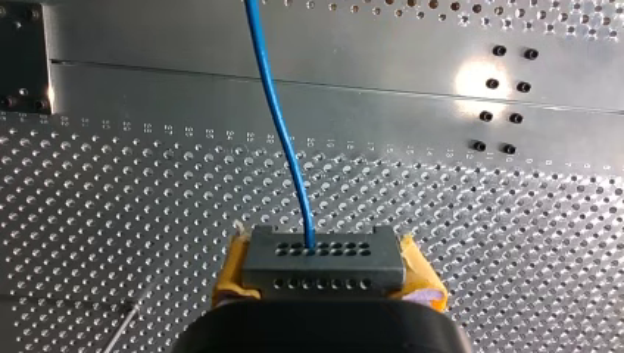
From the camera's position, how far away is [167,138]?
43.7cm

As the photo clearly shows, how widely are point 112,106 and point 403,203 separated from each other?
304 mm

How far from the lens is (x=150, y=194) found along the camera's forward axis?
0.454 m

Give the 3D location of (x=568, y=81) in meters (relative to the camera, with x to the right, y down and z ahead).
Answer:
(0.242, -0.102, 0.423)

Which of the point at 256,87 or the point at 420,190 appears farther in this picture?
the point at 420,190

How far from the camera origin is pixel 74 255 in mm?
479

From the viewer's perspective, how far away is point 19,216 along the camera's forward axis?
46.0 cm

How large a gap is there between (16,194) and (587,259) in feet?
1.980

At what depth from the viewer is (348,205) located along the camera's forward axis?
459 mm

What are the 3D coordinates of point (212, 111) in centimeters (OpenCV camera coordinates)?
(-9.8, -7.5, 42.9)

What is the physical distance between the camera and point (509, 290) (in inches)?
19.34

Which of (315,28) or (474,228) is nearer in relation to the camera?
(315,28)

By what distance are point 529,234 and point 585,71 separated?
170mm

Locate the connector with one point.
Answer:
[323, 259]

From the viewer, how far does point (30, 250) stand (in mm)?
472

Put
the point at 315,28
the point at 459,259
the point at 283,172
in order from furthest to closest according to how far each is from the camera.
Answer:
the point at 459,259 → the point at 283,172 → the point at 315,28

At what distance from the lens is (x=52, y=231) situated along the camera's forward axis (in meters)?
0.466

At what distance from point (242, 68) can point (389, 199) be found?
0.642 ft
